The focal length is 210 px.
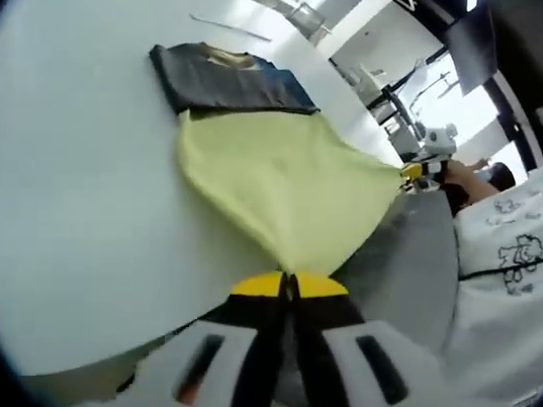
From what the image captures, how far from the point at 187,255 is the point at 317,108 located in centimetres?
39.0

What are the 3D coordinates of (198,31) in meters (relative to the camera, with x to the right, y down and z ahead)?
(-0.176, -0.378, 0.345)

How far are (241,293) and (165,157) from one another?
17.3cm

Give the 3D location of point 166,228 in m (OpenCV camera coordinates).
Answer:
(-0.097, 0.025, 0.180)

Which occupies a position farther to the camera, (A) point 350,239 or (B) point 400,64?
(B) point 400,64

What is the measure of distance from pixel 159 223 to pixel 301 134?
25.6 centimetres

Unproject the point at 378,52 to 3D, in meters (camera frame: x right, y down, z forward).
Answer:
(2.479, -3.504, 3.590)

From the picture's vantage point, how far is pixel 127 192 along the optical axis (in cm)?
16.8

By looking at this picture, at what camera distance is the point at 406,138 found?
85.24 inches

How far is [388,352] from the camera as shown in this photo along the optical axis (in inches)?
1.91

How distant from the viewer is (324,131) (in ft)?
1.24

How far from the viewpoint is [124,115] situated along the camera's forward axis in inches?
7.42

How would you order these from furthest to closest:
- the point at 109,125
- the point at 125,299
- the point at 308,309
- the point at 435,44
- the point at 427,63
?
the point at 435,44 > the point at 427,63 > the point at 109,125 > the point at 125,299 > the point at 308,309

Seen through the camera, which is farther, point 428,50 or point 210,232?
point 428,50

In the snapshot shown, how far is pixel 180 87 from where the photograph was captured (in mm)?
234

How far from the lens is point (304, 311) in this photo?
0.256 feet

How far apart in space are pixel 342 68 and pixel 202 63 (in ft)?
17.73

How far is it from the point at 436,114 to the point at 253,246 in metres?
4.88

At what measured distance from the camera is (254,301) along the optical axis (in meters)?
0.09

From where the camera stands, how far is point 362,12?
8.896ft

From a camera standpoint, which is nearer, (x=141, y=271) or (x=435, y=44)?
(x=141, y=271)

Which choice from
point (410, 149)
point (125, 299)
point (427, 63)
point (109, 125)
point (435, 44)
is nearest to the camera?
point (125, 299)

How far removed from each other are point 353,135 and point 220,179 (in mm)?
465
